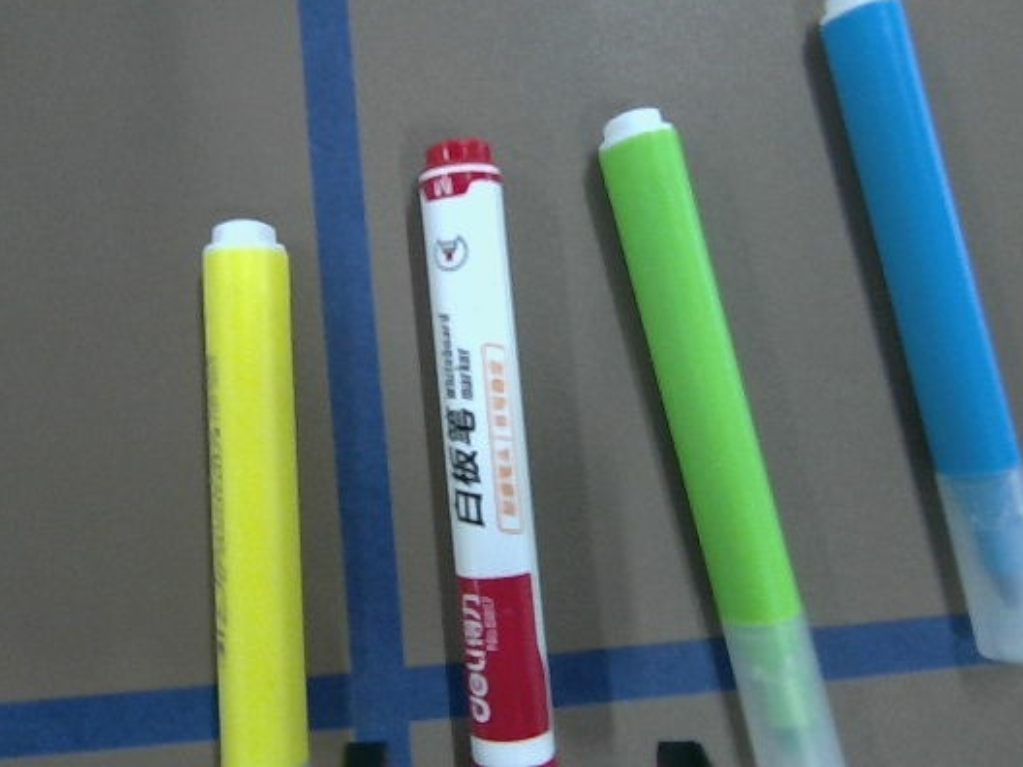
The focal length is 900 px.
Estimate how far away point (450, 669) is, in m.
0.171
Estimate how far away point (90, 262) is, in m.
0.176
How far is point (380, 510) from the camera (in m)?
0.174
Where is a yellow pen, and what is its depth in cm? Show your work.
Pixel: (256, 494)
Edges: (210, 495), (297, 492)
Span in the image = √((297 − 210)² + (495 − 492)²) = 87 px
Real span ≈ 1.5 cm
Depth = focal length × real span ÷ span in the image = 900 × 1.5 ÷ 87 = 15.5 cm
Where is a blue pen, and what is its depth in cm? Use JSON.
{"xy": [925, 262], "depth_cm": 17.1}
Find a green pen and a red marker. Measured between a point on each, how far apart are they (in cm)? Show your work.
Green pen: at (696, 399), depth ≈ 16.7 cm
Red marker: at (479, 479), depth ≈ 16.2 cm
Gap in the image plane ≈ 4.3 cm
Depth gap = 16.7 − 16.2 = 0.5 cm
Distance = √(gap in the image plane² + depth gap²) = √(4.3² + 0.5²) = 4.3 cm
